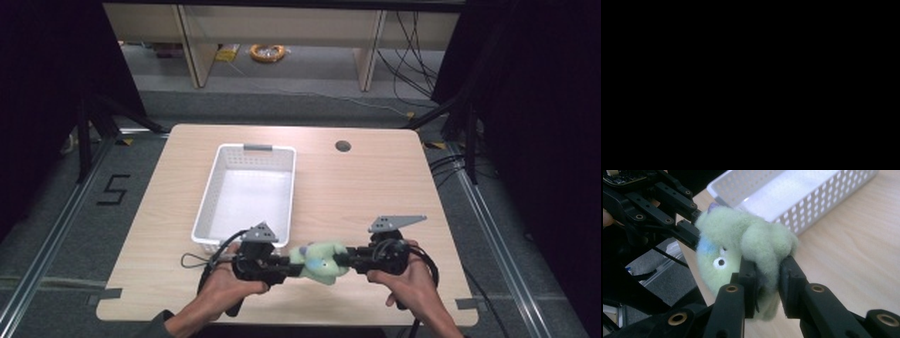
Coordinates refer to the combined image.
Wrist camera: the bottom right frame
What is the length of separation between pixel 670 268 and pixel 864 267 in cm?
146.3

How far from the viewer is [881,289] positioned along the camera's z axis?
189 mm

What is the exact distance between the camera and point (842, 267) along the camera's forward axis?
0.22 metres

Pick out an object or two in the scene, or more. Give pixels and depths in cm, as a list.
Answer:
- small white eye (719,263): 9.7 cm

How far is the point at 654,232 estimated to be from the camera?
14.5 cm

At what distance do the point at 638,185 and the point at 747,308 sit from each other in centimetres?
16.5

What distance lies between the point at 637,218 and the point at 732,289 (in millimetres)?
126

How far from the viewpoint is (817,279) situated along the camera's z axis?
0.22 m

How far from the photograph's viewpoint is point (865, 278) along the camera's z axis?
202 millimetres

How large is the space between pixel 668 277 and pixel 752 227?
1.44 meters

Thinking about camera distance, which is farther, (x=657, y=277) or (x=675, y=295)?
(x=657, y=277)

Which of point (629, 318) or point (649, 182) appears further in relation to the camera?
point (629, 318)

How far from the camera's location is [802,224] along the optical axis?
25.3 cm

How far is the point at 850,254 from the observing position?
226 mm

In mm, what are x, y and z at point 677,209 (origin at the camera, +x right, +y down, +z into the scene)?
(-89, -53, 182)

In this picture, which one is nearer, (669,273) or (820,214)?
(820,214)

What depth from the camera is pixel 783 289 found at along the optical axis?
0.260 ft

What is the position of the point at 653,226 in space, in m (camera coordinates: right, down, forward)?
(-0.092, -0.026, 0.143)
